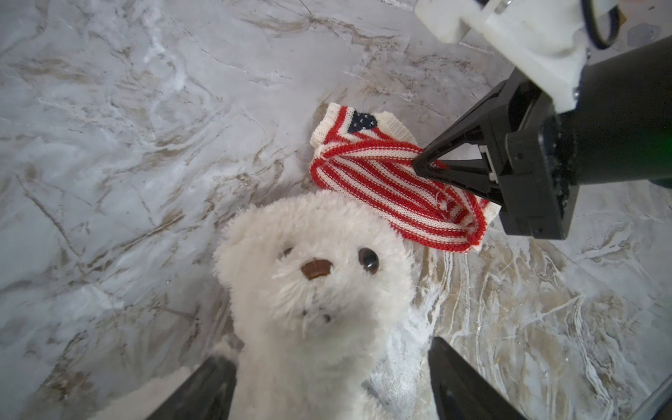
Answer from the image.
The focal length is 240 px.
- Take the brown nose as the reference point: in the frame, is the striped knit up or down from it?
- Up
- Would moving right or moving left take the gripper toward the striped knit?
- Right
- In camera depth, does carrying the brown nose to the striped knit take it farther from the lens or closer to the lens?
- Farther
